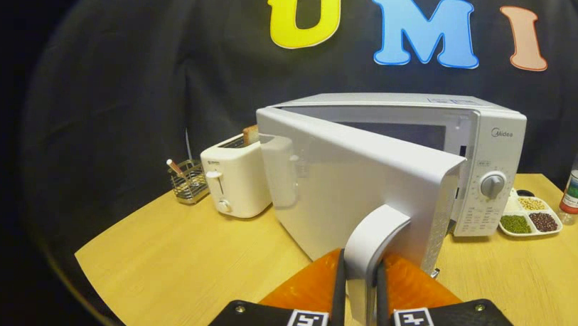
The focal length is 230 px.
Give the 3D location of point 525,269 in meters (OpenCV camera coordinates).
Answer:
(0.319, 0.191, 0.167)

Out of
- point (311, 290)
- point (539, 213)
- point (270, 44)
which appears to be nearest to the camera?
point (311, 290)

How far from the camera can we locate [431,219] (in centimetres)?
9.8

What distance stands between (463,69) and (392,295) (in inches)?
27.84

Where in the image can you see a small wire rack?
[187,180]

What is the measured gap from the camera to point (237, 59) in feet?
2.662

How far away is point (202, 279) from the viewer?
0.324 meters

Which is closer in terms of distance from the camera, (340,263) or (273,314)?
(273,314)

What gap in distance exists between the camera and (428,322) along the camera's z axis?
0.052 meters

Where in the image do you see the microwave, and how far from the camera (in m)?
[462,142], 0.223 m

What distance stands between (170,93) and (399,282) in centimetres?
108.0

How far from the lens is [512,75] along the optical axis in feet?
1.293

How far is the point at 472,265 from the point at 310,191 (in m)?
0.271

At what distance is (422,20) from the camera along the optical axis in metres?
0.481

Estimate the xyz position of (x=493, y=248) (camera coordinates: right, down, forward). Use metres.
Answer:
(0.306, 0.164, 0.237)

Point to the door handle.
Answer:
[372, 248]

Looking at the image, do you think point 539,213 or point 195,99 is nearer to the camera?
point 539,213

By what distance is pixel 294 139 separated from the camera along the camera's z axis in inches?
8.86

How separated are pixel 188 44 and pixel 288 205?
0.995 metres

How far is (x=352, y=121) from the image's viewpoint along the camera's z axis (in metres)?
0.281

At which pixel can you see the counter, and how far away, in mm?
(184, 263), 368 mm

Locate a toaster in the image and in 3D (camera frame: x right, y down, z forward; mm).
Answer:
(234, 177), at (-107, 31, 443)
